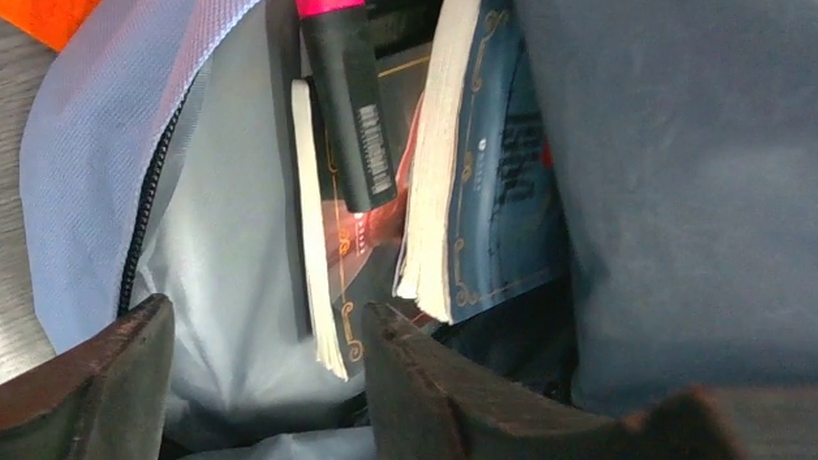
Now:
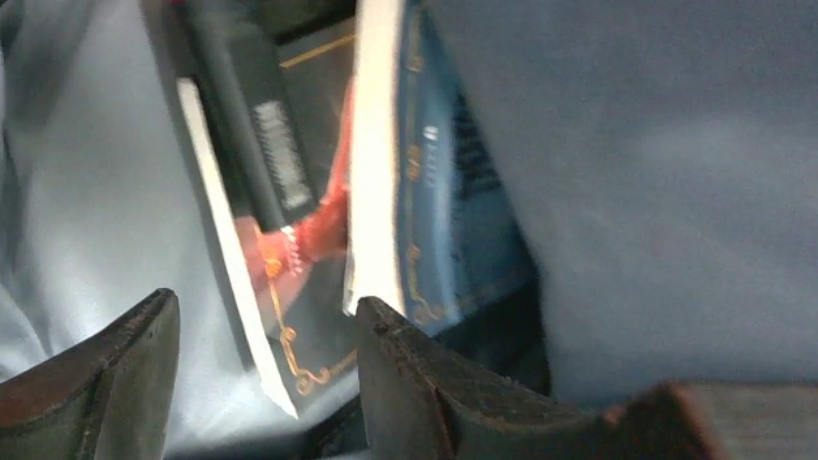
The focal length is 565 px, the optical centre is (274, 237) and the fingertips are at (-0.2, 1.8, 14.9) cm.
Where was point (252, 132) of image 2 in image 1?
[353, 129]
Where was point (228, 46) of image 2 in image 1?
[343, 57]
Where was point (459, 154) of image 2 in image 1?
[501, 164]
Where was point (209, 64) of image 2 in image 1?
[326, 71]
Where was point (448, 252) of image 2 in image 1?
[486, 247]
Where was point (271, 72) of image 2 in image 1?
[372, 80]
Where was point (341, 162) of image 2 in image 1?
[406, 162]
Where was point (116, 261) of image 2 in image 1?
[222, 229]
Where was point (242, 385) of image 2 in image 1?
[296, 352]
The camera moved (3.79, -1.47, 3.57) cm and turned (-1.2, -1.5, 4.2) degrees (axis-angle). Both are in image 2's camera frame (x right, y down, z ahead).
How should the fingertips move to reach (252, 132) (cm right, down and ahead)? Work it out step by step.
Match in image 1: (353, 129)
Lens distortion: small
Corrected for the turn = (353, 129) rotated by (1.2, 1.5, -4.2) degrees = (360, 110)
Disparity in x = 360 − 252 = 108 px
Pixels from centre = 360 − 274 = 86 px
Depth = (focal length × move right − pixels from centre × move ahead) ÷ disparity = (565 × 3.79 − 86 × 3.57) ÷ 108 = (2141.35 − 307.02) ÷ 108 = 1834.33 ÷ 108 = 17.0 cm
Right of the camera = (x − centre x) × depth ÷ focal length = (252 − 274) × 17.0 ÷ 565 = -0.7 cm
Down from the camera = (y − centre y) × depth ÷ focal length = (132 − 237) × 17.0 ÷ 565 = -3.2 cm
From the fingertips = (right, down, depth) − fingertips = (-0.7, -3.2, 17.0) − (-0.2, 1.8, 14.9) = (-0.5, -5.0, 2.1) cm
Between the fingers? no
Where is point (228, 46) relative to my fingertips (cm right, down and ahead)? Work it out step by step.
Match in image 1: (343, 57)
Lens distortion: small
Corrected for the turn = (343, 57) rotated by (1.2, 1.5, -4.2) degrees = (345, 38)
Disparity in x = 345 − 228 = 117 px
Pixels from centre = 345 − 274 = 71 px
Depth = (focal length × move right − pixels from centre × move ahead) ÷ disparity = (565 × 3.79 − 71 × 3.57) ÷ 117 = (2141.35 − 253.47) ÷ 117 = 1887.88 ÷ 117 = 16.1 cm
Right of the camera = (x − centre x) × depth ÷ focal length = (228 − 274) × 16.1 ÷ 565 = -1.3 cm
Down from the camera = (y − centre y) × depth ÷ focal length = (46 − 237) × 16.1 ÷ 565 = -5.4 cm
From the fingertips = (right, down, depth) − fingertips = (-1.3, -5.4, 16.1) − (-0.2, 1.8, 14.9) = (-1.1, -7.2, 1.2) cm
Between the fingers? no
